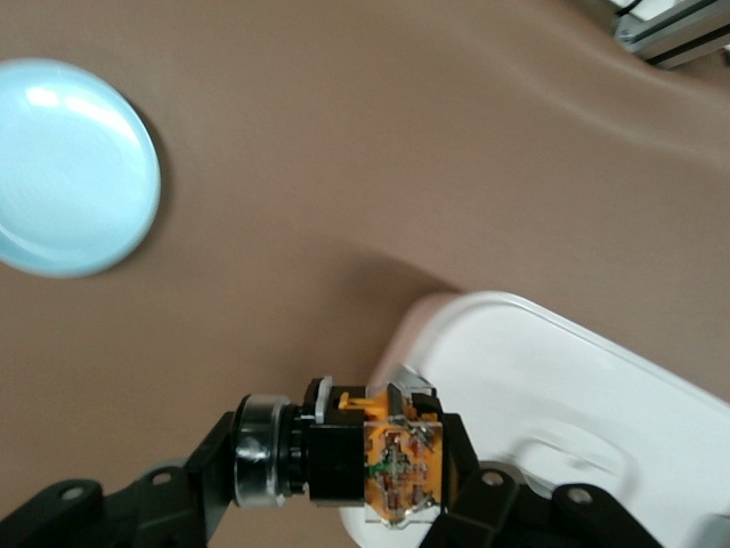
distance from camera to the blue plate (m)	0.407
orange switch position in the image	394,462
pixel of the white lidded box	569,399
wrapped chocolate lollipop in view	Nope.
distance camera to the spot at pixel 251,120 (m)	0.431
